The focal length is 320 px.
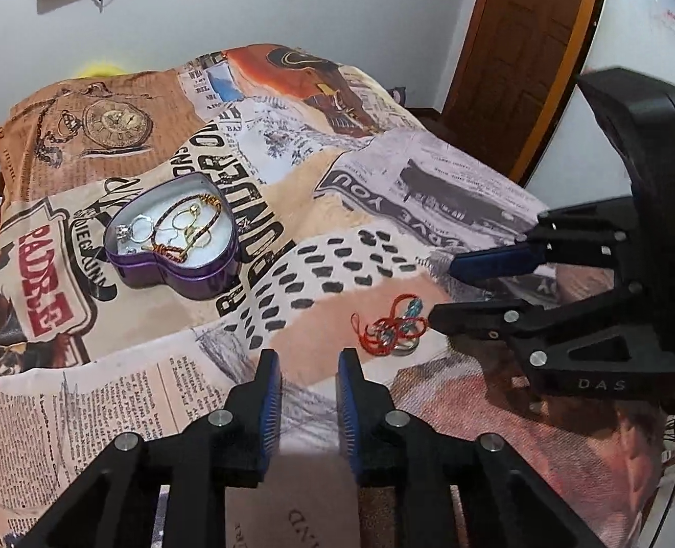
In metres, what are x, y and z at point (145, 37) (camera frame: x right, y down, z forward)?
(-0.725, -0.951, 0.792)

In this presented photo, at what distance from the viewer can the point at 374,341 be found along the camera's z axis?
6.04 inches

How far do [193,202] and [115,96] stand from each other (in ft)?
1.452

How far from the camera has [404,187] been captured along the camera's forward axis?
11.11 inches

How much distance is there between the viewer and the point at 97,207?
264 millimetres

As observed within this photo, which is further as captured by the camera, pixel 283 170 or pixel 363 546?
pixel 283 170

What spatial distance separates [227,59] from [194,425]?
0.779 m

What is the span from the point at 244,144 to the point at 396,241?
0.733 ft

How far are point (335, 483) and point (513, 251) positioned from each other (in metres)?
0.148

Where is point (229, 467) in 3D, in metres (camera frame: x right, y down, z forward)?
(-0.026, 0.048, 0.063)

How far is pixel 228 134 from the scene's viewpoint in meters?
0.336

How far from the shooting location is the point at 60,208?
29.5cm

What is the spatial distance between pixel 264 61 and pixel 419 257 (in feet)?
2.084

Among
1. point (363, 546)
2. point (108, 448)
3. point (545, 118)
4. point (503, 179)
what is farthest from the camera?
point (545, 118)

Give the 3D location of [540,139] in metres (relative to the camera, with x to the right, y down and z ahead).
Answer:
(0.787, -0.510, 0.933)

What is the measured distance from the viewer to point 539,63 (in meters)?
1.184

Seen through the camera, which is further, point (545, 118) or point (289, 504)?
point (545, 118)

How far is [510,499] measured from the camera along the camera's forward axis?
47 millimetres

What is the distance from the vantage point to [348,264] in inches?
7.26

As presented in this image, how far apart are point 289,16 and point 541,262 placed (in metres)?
1.514

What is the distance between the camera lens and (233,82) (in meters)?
0.562

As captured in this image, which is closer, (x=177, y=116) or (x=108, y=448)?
(x=108, y=448)

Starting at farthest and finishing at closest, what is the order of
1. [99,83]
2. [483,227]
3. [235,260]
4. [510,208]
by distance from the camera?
[99,83]
[510,208]
[483,227]
[235,260]
